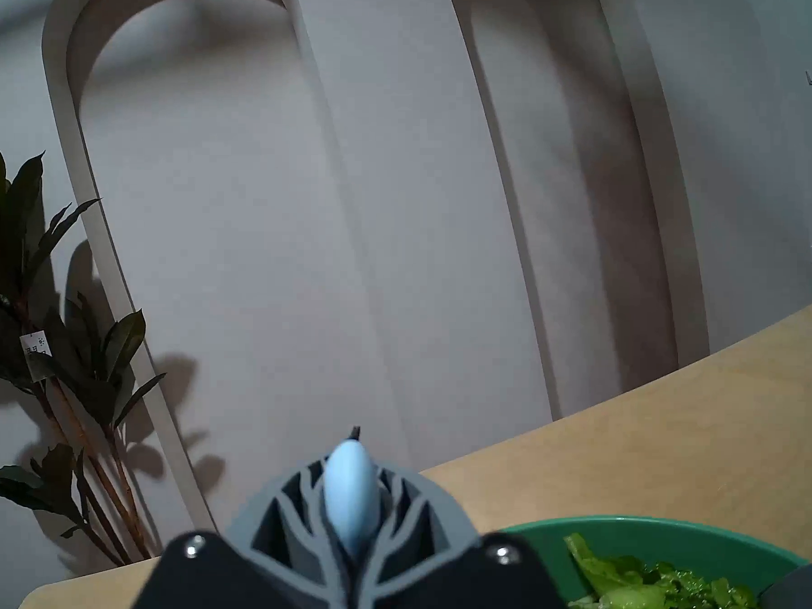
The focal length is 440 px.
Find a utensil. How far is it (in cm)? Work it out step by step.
Position in the image: (350, 499)
Endpoints: (324, 498), (379, 493)
Apparent size = sqrt((379 - 324)^2 + (498 - 493)^2) = 55 px
Real size: about 1.3 cm
Distance from the camera = focal length * real size / apparent size = 440 * 1.3 / 55 = 10.4 cm
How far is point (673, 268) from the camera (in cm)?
175.2
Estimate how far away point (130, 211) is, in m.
1.418
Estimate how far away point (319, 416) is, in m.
1.609
